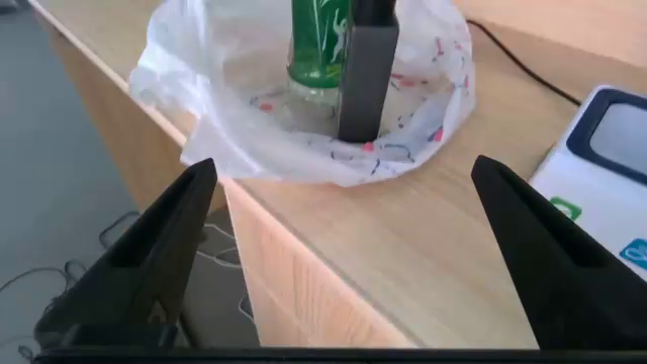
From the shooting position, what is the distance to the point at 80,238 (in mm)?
1309

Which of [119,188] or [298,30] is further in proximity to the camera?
[119,188]

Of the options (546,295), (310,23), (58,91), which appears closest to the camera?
(546,295)

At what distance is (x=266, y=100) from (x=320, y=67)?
0.058 m

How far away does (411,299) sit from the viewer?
17.3 centimetres

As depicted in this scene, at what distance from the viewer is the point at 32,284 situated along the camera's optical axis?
1.181 metres

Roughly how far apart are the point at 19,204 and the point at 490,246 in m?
1.870

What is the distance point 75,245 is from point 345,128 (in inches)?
57.40

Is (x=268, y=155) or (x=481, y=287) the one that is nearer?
(x=481, y=287)

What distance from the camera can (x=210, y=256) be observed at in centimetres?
122.5

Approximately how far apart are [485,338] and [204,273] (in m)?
1.164

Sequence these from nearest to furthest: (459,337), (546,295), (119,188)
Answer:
(546,295) → (459,337) → (119,188)

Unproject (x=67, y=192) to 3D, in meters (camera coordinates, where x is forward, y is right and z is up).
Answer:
(1.474, -1.135, -0.042)

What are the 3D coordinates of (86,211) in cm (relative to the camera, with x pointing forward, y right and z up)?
(140.2, -99.7, -12.2)

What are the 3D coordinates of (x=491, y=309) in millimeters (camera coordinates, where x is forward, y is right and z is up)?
(170, 89, -66)

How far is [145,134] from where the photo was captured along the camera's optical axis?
0.990 m

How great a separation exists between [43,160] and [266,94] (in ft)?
6.165

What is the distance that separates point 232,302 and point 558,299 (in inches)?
45.47

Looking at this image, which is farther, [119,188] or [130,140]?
[119,188]

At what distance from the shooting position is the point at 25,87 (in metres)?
2.021

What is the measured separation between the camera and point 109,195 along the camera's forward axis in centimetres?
146.6

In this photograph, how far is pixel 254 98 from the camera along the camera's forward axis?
267 millimetres

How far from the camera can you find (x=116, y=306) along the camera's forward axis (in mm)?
65
